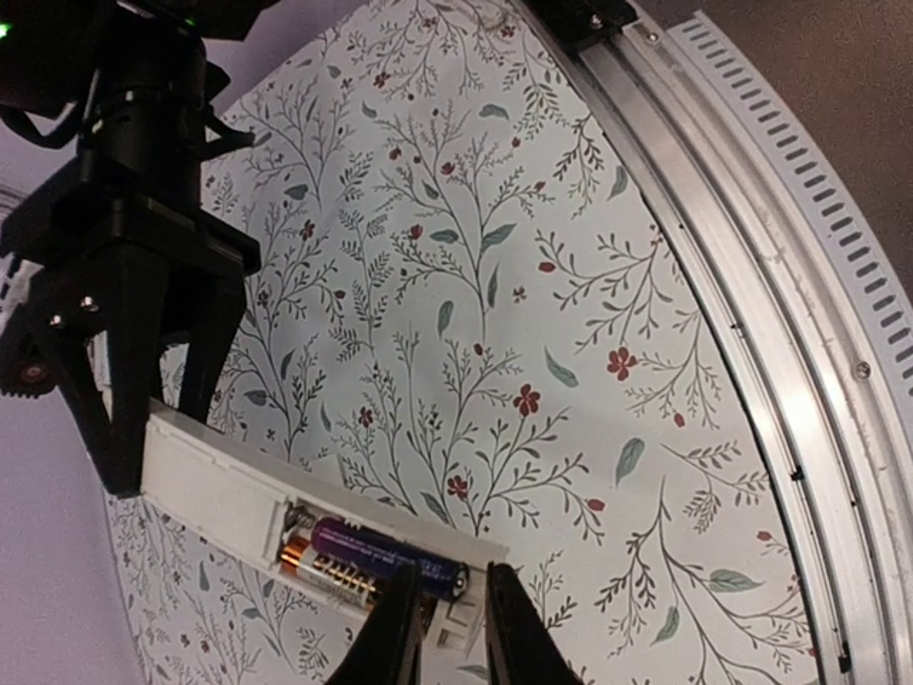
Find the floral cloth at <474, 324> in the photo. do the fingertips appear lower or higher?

Lower

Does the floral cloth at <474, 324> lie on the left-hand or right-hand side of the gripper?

Right

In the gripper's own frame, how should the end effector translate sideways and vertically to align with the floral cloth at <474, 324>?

0.013 meters to the right and 0.044 meters down

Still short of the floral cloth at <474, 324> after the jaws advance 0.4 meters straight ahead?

No

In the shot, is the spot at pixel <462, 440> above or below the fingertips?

Above

